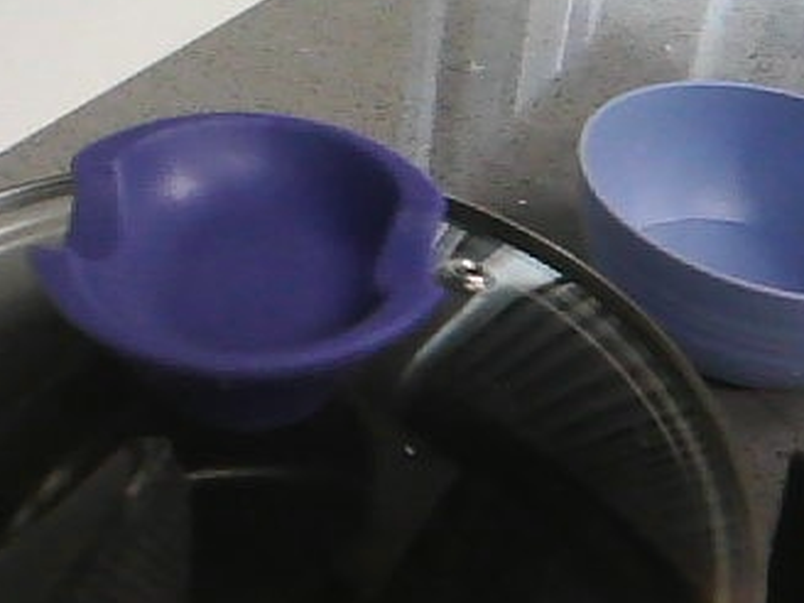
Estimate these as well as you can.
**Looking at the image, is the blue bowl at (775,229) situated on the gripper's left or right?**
right

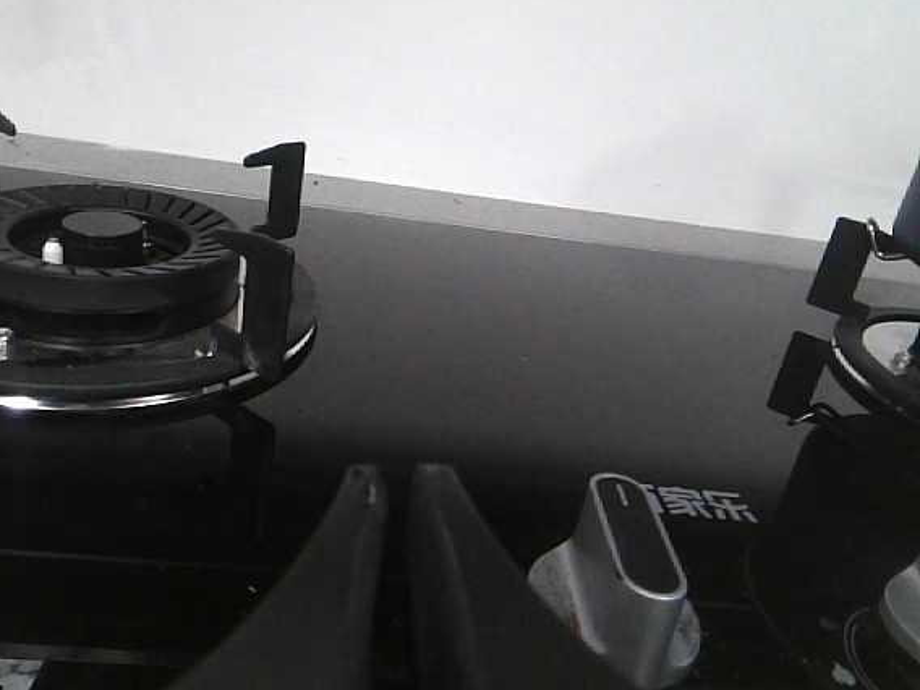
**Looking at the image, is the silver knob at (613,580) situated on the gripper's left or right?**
right

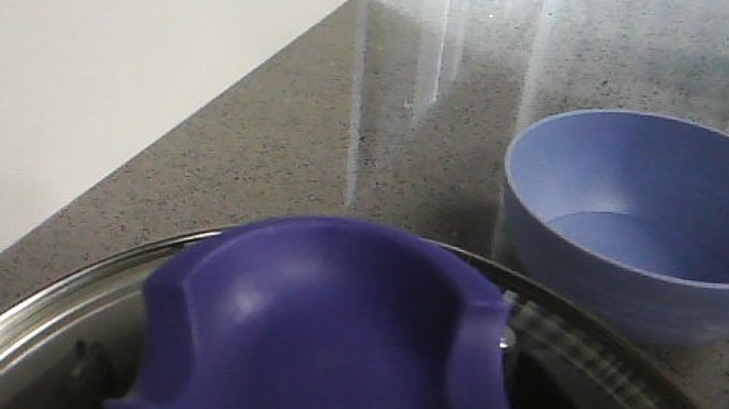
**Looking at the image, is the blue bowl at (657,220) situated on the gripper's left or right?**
right

